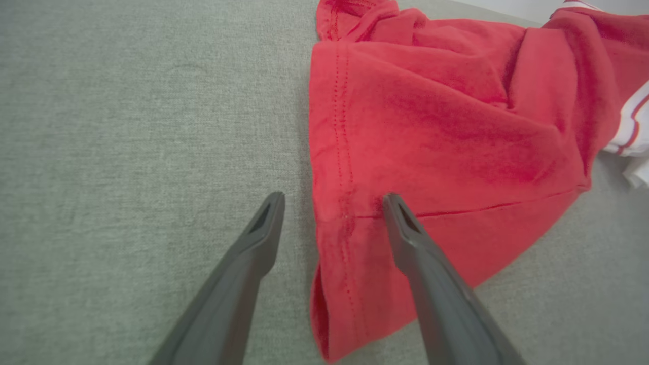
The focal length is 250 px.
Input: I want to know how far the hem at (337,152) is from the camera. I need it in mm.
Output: The depth is 121 millimeters.
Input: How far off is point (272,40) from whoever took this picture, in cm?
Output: Its depth is about 17.3 centimeters.
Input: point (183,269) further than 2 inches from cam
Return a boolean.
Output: True
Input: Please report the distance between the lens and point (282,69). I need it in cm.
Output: It's roughly 16.0 centimeters from the lens.
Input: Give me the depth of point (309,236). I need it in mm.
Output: It's 117 millimeters away.
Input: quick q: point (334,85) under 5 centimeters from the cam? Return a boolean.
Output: False
